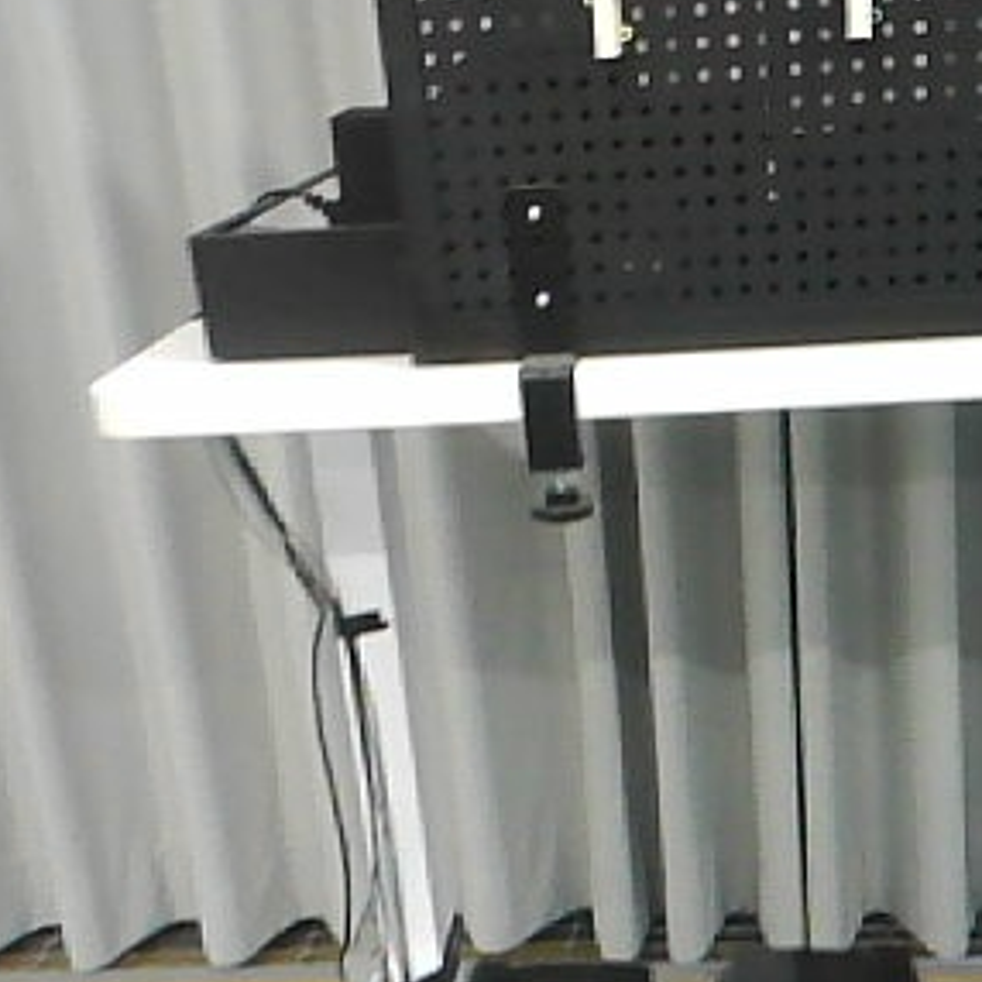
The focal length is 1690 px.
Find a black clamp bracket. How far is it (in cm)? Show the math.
Pixel: (537, 235)
Edges: (532, 186), (562, 524)
Apparent size = √((562 − 532)² + (524 − 186)²) = 339 px
Actual size ≈ 18.3 cm
Depth = focal length × actual size / apparent size = 1690 × 18.3 / 339 = 91.2 cm
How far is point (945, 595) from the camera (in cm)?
170.1
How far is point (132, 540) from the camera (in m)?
1.755
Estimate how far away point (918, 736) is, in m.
1.757
